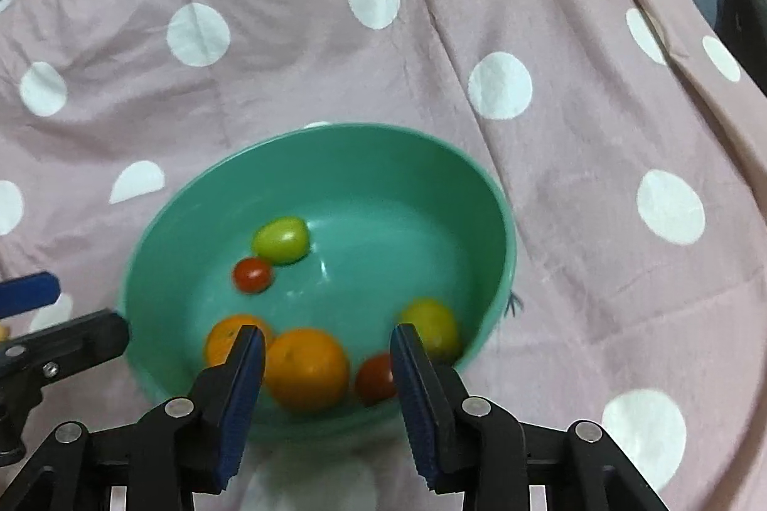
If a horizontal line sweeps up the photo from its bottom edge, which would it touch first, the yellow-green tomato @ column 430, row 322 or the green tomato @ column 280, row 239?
the yellow-green tomato

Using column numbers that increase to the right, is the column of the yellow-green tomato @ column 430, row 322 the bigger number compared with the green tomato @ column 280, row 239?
yes

